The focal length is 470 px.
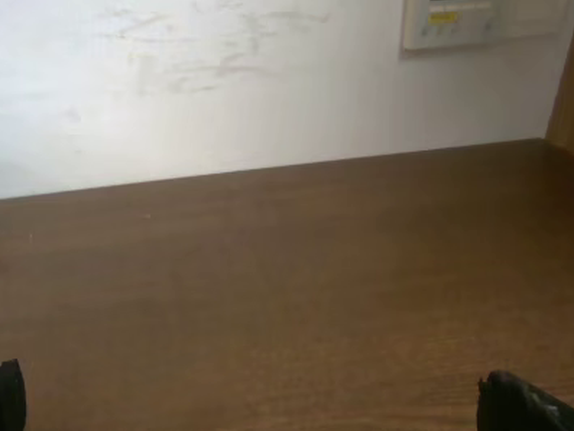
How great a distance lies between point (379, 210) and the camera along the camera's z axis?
0.535 metres

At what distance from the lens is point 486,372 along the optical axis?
327mm

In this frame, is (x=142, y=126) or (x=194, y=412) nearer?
(x=194, y=412)

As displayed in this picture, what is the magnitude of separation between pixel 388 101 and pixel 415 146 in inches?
3.27

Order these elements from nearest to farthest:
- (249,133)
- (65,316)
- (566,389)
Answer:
(566,389) < (65,316) < (249,133)

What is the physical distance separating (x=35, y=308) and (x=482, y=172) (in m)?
0.539

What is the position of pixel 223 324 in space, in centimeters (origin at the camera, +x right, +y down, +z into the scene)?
(-5.1, 8.6, 36.5)

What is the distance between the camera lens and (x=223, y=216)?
52.2 cm

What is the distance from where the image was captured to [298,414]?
292 mm

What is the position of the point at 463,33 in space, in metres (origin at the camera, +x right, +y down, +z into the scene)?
(0.222, -0.231, 0.625)

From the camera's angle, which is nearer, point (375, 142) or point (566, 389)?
point (566, 389)

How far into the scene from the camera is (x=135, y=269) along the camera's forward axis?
0.429 metres

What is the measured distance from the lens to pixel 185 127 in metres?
0.588

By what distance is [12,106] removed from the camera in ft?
1.715

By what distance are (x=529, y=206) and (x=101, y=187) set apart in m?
0.510

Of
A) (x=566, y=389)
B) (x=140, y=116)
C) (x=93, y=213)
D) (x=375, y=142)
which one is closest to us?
(x=566, y=389)

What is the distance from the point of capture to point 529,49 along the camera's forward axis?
66.2 centimetres

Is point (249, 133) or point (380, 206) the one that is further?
point (249, 133)

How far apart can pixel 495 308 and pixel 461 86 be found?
0.375m

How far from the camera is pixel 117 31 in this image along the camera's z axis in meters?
0.516

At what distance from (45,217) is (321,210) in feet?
1.049

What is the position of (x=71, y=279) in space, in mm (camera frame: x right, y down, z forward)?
(-199, 59, 414)

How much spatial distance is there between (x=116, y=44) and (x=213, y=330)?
35.7 cm
